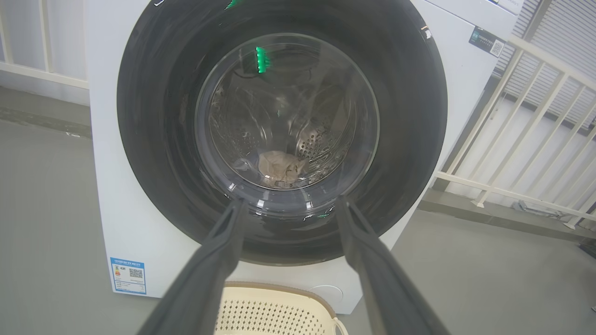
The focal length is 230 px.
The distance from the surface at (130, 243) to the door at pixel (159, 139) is 24.1 cm.
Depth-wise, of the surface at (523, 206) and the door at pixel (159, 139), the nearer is the door at pixel (159, 139).
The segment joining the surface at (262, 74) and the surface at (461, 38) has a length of 29.7 cm.
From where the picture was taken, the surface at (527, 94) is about 102.0 cm away.
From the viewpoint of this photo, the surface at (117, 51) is 28.4 cm away.
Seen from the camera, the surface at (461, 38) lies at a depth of 32.3 cm.
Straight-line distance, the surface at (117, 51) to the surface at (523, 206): 188.7 cm.
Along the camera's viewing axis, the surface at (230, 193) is 39.4 cm out.
